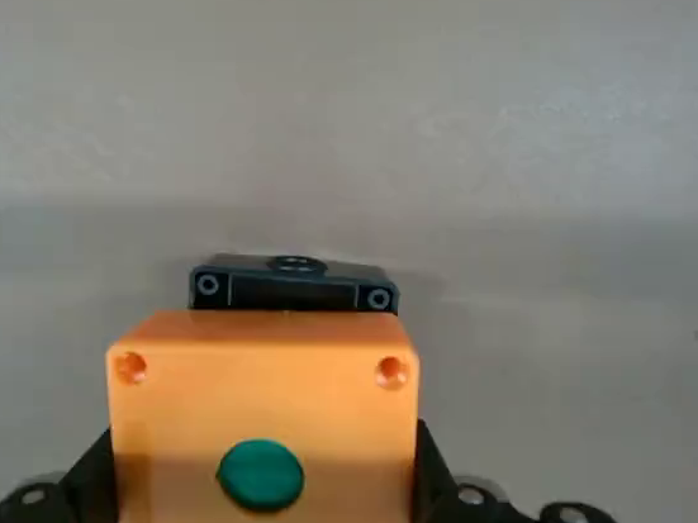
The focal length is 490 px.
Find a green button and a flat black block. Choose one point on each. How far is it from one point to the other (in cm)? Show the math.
Green button: pixel (261, 472), depth ≈ 12.4 cm
Flat black block: pixel (293, 285), depth ≈ 16.1 cm
Gap in the image plane ≈ 4.7 cm
Depth gap = 16.1 − 12.4 = 3.7 cm
Total distance = √(gap in the image plane² + depth gap²) = √(4.7² + 3.7²) = 6.0 cm
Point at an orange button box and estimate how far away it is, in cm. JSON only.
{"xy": [261, 441], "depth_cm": 12.3}
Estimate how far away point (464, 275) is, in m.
0.19
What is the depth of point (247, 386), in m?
0.12
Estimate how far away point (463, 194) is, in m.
0.18
